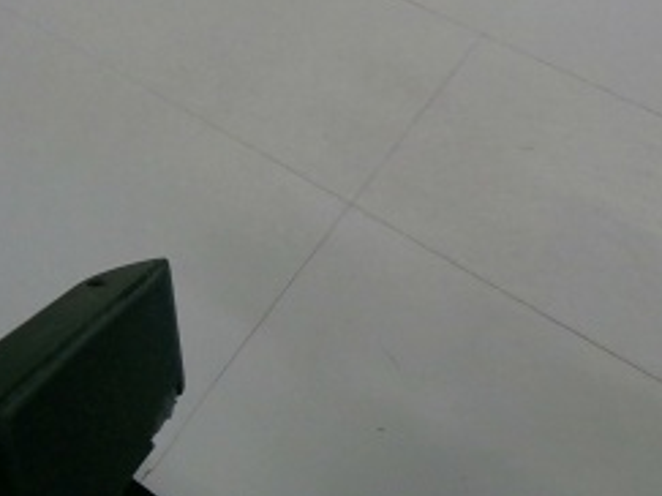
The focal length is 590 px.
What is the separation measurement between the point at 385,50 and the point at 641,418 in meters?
0.165

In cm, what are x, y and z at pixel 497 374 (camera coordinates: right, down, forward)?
(5.2, 4.0, 17.9)

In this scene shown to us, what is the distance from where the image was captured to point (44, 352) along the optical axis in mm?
69

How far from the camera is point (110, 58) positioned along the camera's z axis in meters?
0.255

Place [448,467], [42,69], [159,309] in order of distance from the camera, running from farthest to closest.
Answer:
[42,69] → [448,467] → [159,309]

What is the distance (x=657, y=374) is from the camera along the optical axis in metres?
0.171

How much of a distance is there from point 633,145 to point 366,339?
120 millimetres

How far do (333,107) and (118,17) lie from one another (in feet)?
0.346

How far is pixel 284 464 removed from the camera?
0.179m

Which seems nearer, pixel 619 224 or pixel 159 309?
pixel 159 309

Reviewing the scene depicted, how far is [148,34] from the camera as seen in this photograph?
258 millimetres

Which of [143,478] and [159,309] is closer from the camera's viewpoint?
[159,309]

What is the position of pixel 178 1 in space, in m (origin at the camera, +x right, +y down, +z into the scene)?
(-0.064, -0.105, 0.263)

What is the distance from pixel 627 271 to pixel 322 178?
11.1 cm

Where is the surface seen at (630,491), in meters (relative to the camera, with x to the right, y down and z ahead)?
(0.086, 0.071, 0.160)

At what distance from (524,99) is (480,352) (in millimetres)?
100

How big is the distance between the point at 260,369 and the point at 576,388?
9.9cm

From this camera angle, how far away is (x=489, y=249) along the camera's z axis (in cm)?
19.7

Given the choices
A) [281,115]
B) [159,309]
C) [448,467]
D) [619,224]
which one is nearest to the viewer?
[159,309]

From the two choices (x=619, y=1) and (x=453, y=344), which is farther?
(x=619, y=1)

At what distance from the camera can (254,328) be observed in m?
0.198

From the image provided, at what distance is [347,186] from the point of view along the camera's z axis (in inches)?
8.45

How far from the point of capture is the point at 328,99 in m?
0.231
